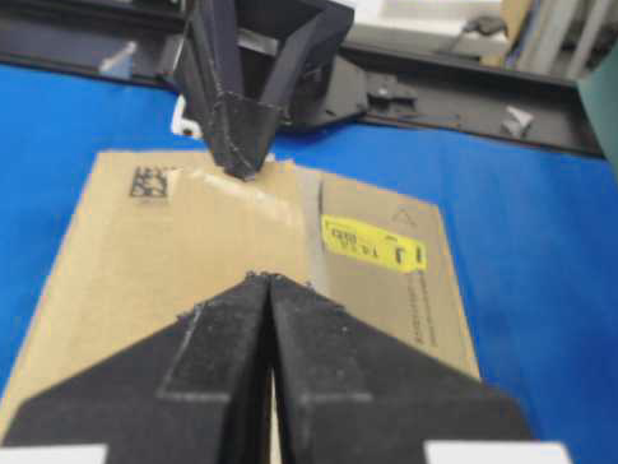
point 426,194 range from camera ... 72.1cm
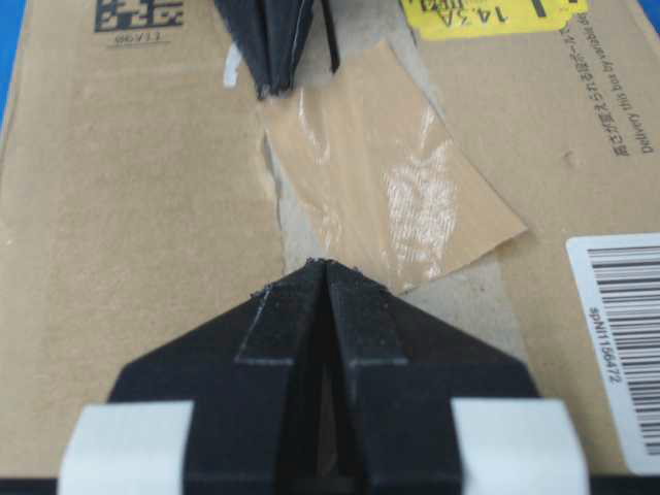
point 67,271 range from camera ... 18.0cm
